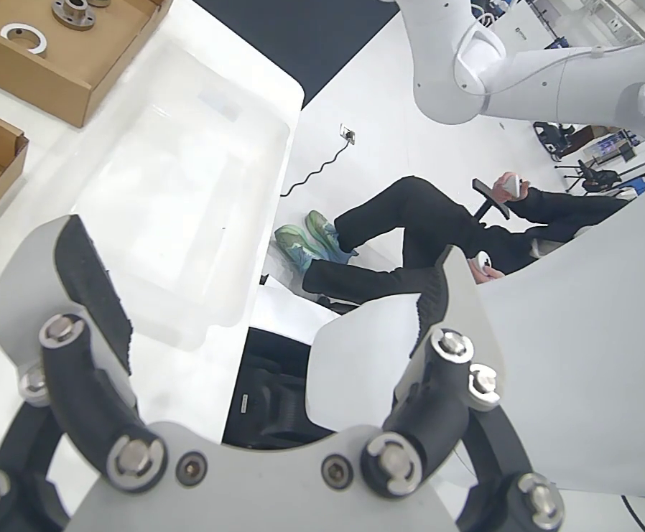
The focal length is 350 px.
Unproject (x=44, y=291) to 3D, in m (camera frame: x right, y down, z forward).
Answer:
(-0.067, 0.007, 0.073)

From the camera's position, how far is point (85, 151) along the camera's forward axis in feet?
1.136

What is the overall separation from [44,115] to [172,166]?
0.158 meters

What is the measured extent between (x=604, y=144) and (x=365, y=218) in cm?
567.8

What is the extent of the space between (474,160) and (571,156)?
300.2 centimetres

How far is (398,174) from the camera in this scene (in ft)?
8.045

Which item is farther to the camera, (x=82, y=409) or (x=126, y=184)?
(x=126, y=184)

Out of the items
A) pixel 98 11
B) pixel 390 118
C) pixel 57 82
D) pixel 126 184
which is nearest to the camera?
pixel 57 82

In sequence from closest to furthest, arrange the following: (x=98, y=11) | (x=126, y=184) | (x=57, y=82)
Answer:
(x=57, y=82), (x=126, y=184), (x=98, y=11)

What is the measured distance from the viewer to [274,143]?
0.471 meters

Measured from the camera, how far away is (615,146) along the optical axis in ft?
16.798

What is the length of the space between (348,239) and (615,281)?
1.221m

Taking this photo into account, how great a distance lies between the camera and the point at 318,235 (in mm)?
1549

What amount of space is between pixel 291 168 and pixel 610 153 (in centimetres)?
559.1

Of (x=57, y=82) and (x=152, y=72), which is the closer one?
(x=57, y=82)

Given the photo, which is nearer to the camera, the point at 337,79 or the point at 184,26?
the point at 184,26

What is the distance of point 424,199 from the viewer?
1288mm

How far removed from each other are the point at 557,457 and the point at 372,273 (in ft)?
2.999

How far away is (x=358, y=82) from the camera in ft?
8.489

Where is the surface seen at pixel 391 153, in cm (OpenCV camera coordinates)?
(50.1, -81.4, 251.9)

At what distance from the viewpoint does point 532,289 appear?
36.9cm

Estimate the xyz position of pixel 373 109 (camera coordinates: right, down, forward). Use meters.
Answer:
(0.397, -1.187, 2.592)

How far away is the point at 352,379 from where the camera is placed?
447 millimetres
